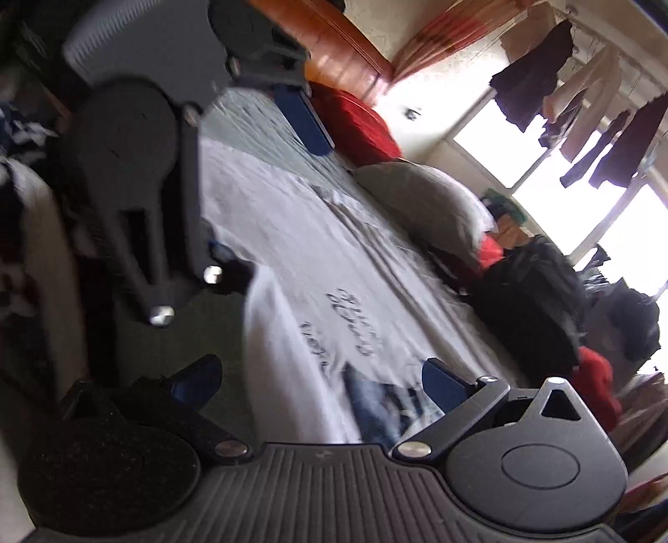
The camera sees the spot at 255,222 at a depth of 0.280 meters.
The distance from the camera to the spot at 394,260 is 0.474 meters.
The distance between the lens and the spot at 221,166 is 0.310 meters.
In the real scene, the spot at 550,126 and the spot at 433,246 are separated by 1.922 meters, point to point.
